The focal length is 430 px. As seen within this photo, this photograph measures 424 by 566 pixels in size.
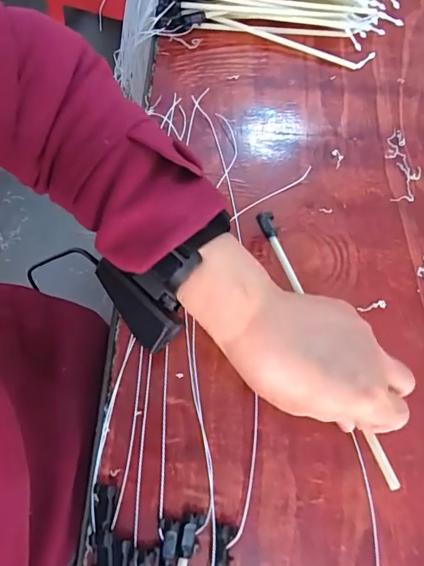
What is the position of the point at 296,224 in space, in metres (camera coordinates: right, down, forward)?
(0.073, -0.053, 0.366)

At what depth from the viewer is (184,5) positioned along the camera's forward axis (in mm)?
395

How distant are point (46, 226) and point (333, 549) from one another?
0.951 metres

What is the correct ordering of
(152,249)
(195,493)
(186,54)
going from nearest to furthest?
(152,249) → (195,493) → (186,54)

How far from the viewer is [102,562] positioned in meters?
0.281

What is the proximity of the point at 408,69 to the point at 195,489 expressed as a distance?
44.2 cm

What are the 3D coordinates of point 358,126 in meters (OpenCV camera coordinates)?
(0.145, -0.156, 0.401)

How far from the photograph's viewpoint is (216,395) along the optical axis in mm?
327

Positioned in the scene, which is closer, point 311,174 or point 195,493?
point 195,493

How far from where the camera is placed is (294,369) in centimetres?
25.2

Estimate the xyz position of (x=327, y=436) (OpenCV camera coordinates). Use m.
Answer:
(0.082, 0.105, 0.327)

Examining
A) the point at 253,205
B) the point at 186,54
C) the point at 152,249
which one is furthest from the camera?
the point at 186,54

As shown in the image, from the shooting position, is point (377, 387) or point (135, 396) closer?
point (377, 387)

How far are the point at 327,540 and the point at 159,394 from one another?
0.462 ft

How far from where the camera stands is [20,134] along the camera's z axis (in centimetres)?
24.5

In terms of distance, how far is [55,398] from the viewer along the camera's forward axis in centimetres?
32.7

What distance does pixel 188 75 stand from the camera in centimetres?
41.1

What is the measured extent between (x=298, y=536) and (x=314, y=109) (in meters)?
0.351

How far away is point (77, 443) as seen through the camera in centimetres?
31.4

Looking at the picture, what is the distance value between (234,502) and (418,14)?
1.727 feet

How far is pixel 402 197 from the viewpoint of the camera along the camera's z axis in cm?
37.8

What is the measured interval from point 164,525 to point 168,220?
0.622 feet

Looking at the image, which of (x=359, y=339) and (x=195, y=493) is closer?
(x=359, y=339)
